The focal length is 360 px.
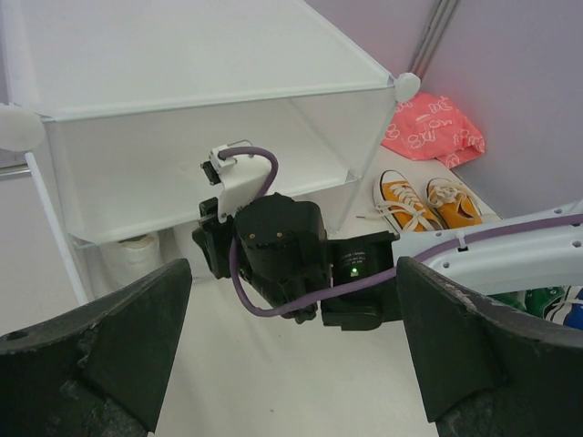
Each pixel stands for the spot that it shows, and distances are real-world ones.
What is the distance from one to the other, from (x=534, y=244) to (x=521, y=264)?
0.062 feet

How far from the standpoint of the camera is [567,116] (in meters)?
0.722

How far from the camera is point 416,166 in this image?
893 millimetres

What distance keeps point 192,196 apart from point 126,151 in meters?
0.127

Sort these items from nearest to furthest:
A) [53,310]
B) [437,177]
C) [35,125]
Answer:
[35,125] < [53,310] < [437,177]

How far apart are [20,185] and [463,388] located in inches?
29.32

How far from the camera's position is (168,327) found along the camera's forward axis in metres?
0.125

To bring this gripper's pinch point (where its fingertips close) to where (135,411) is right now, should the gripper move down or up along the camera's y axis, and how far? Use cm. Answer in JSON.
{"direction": "down", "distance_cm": 3.6}

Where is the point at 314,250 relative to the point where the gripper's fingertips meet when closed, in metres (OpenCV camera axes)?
(0.017, 0.008, 0.140)

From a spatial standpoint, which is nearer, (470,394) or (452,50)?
(470,394)

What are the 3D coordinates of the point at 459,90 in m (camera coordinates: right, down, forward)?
(0.419, -0.328, 0.909)

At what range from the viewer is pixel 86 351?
0.262ft

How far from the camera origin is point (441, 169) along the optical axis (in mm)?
902

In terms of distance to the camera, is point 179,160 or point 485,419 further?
point 179,160

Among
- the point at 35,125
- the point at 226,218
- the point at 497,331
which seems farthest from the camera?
the point at 226,218

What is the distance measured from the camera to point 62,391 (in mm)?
72

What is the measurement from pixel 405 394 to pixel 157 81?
1.680 ft

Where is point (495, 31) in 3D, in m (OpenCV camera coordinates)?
(0.450, -0.424, 0.798)

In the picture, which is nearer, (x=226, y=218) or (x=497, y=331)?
(x=497, y=331)

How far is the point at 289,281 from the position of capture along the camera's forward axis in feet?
1.000

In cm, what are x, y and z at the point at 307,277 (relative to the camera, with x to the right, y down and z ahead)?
(0.9, 5.1, 30.4)

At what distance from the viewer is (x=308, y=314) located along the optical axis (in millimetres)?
334

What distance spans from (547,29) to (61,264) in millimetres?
993

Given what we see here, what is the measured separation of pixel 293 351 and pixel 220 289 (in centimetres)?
14.8

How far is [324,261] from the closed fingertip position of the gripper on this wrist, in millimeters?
160

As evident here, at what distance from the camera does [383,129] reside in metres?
0.480

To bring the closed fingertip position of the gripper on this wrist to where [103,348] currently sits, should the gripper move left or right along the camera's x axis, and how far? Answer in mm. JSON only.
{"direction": "left", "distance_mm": 45}
